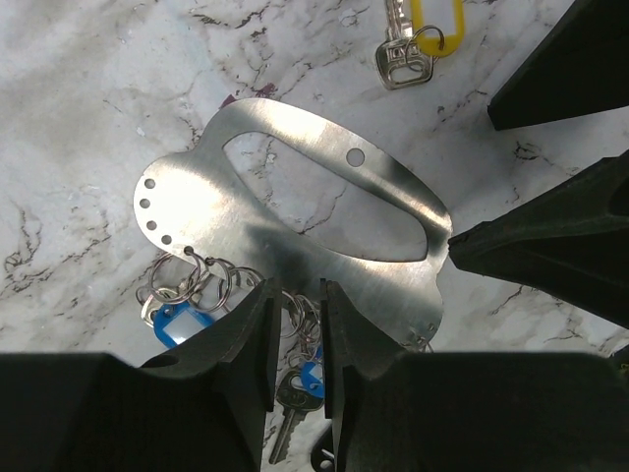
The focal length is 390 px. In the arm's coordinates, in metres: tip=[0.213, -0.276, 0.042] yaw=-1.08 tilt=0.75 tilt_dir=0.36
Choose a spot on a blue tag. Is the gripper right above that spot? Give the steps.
Blue tag: at (180, 322)
Spot straight below the gripper: (295, 274)
Error right in the picture ≈ -0.052 m
Error up in the picture ≈ -0.021 m
Picture right, in the arm's axes = (cos(yaw), sin(yaw)) = (cos(-1.08), sin(-1.08)) = (0.471, -0.882)
Picture up, in the arm's axes = (-sin(yaw), cos(yaw)) = (0.882, 0.471)
Move = error right · picture right + error up · picture up = -0.052 · (0.471, -0.882) + (-0.021) · (0.882, 0.471) = (-0.043, 0.036) m
Target = tip + move = (0.213, -0.276) + (-0.043, 0.036) = (0.170, -0.240) m
Distance to move = √((-0.043)² + 0.036²) = 0.056 m
Lined up (within 0.02 m)? 0.056 ≥ 0.02, so no
